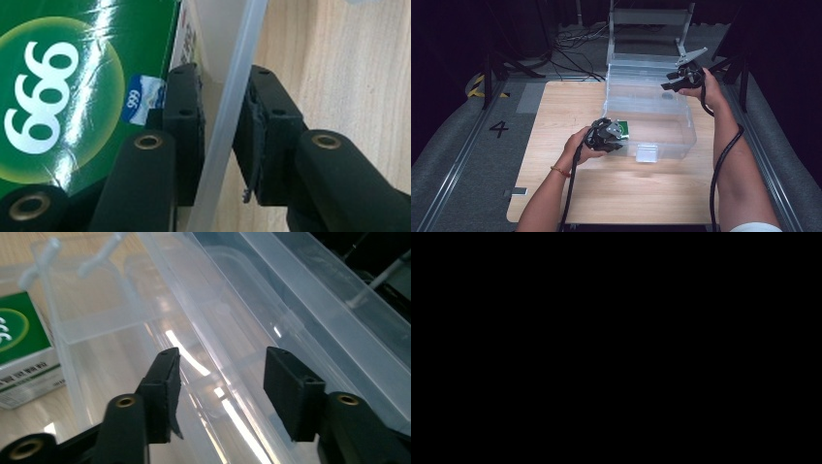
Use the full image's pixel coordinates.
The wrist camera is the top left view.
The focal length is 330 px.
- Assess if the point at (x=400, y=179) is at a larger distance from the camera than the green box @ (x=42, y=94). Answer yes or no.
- Yes
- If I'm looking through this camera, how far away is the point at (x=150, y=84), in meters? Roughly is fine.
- 0.09 meters or so.
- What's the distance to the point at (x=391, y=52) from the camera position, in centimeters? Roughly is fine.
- Its depth is about 17 centimeters.
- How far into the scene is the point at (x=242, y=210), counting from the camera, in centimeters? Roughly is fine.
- That's 16 centimeters.
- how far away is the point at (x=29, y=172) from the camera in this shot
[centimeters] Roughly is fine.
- Its depth is about 10 centimeters.
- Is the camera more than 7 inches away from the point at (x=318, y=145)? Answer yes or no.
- No
